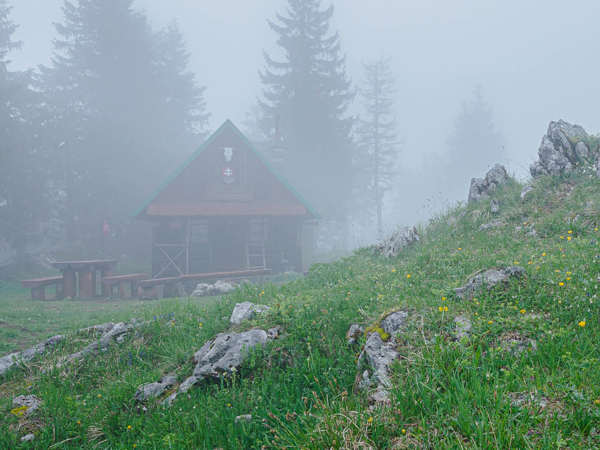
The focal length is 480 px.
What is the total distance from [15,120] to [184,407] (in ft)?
85.3

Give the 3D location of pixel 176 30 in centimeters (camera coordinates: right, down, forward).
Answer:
(-958, -1613, 4324)

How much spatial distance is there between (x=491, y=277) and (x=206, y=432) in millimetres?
3622

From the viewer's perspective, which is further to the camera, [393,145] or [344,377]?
[393,145]

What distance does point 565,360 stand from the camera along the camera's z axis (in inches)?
139

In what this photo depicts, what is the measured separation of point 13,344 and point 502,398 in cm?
1073

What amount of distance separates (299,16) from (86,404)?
36.5 m

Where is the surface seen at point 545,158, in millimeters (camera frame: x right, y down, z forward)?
(6399, -1733, 11433)

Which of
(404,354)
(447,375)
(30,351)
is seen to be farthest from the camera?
(30,351)

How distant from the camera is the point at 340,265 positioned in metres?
12.5

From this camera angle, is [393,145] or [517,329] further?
[393,145]

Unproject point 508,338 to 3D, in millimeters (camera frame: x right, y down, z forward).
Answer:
(2064, 1138, 4436)

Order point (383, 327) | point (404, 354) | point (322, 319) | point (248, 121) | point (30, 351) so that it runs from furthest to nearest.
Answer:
1. point (248, 121)
2. point (30, 351)
3. point (322, 319)
4. point (383, 327)
5. point (404, 354)

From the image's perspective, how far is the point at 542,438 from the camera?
8.89 feet

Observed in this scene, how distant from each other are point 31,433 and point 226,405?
210cm

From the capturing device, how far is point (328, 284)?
1032 cm

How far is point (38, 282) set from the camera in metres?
20.1

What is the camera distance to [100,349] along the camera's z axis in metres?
8.25

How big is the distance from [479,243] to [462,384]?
6.30 meters

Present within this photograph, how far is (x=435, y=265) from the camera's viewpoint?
8.31 metres

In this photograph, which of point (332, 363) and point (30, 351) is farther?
point (30, 351)

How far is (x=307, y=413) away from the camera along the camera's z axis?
4.09 meters

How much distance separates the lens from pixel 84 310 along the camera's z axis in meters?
16.4
